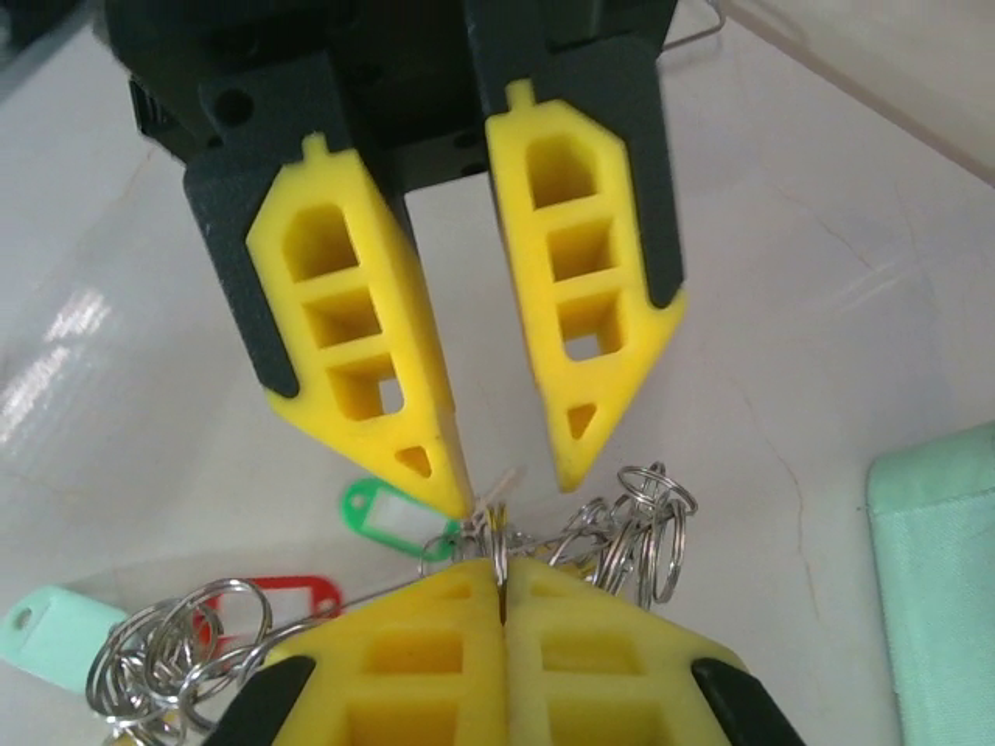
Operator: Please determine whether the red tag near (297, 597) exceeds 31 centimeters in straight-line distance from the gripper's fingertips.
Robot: No
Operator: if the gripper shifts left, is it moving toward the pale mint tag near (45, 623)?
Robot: Yes
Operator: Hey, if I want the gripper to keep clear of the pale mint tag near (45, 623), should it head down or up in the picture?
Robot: up
